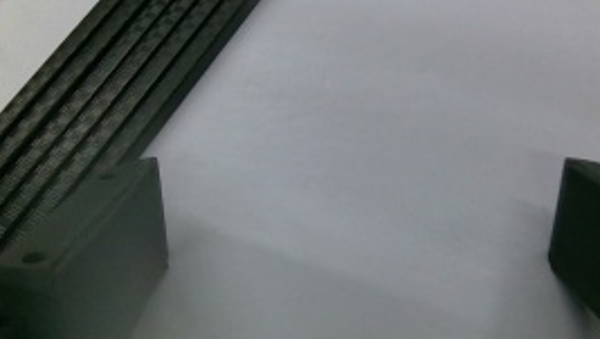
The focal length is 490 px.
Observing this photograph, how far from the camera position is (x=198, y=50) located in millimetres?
122

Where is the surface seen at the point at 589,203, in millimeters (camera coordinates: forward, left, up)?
(76, -46, -5)

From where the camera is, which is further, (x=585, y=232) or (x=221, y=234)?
(x=221, y=234)

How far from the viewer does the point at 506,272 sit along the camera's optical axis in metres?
0.101

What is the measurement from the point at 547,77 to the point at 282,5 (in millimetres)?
72

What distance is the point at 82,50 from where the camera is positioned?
122 mm

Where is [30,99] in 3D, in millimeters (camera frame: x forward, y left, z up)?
(117, 64, 17)

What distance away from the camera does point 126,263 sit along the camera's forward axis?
7.6cm

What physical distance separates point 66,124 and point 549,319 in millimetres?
113

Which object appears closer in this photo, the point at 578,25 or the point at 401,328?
the point at 401,328

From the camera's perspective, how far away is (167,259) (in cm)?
10.4

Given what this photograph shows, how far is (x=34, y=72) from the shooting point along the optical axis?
0.120 metres

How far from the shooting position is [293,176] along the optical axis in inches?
4.38

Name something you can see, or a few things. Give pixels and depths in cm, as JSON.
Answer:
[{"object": "black chopsticks", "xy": [117, 55], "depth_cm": 12.1}]

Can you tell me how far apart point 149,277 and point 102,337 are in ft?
0.091

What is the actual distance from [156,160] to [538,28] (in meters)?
0.105

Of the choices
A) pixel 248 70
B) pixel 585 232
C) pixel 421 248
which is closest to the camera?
pixel 585 232

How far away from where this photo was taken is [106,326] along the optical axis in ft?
0.231
